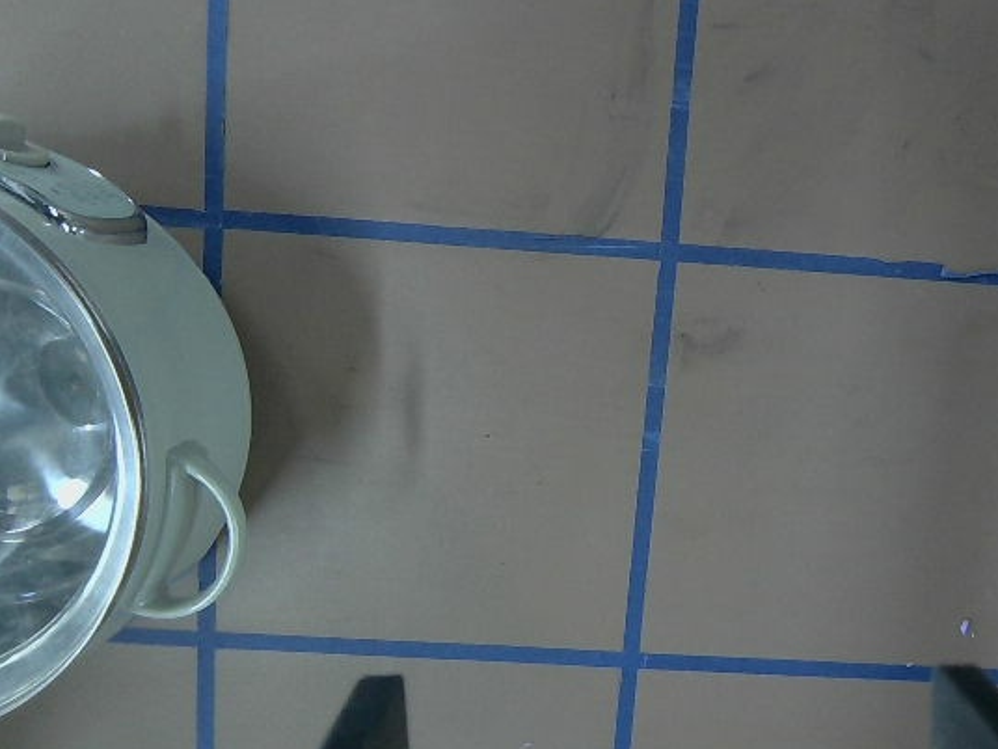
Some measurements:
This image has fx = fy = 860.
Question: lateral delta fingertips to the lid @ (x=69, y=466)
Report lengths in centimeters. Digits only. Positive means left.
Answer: 28

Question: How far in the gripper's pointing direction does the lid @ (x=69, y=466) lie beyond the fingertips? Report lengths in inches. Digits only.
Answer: 11

